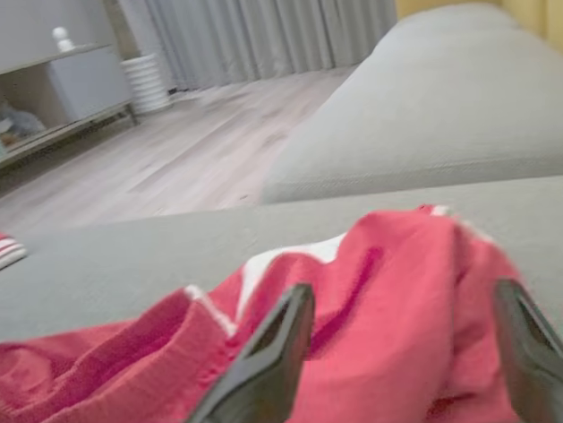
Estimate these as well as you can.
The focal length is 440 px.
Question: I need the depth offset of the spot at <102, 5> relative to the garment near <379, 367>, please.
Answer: The spot at <102, 5> is farther from the camera than the garment near <379, 367> by 11.0 ft.

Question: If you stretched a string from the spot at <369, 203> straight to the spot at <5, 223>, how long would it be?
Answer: Measured in 3D, the distance from the spot at <369, 203> to the spot at <5, 223> is 6.5 ft.

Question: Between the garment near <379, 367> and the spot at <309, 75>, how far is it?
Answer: From the spot at <309, 75> to the garment near <379, 367> it is 11.9 ft.

